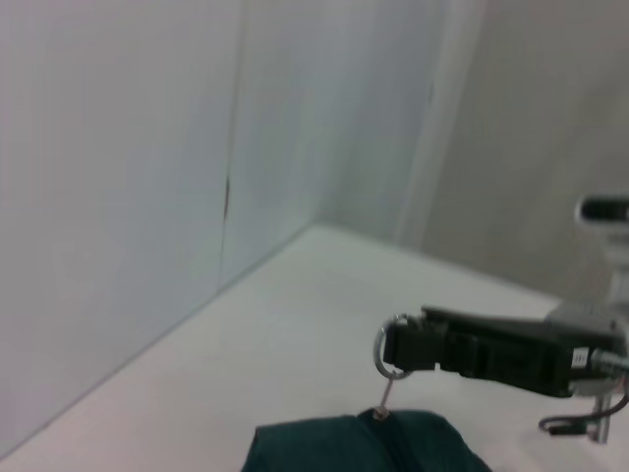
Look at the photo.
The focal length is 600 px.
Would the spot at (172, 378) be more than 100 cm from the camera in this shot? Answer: no
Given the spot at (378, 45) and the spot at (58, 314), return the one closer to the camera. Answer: Going with the spot at (58, 314).
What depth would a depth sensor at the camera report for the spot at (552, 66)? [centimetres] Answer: Close to 130 cm.
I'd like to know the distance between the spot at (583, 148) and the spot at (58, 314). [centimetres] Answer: They're about 122 cm apart.
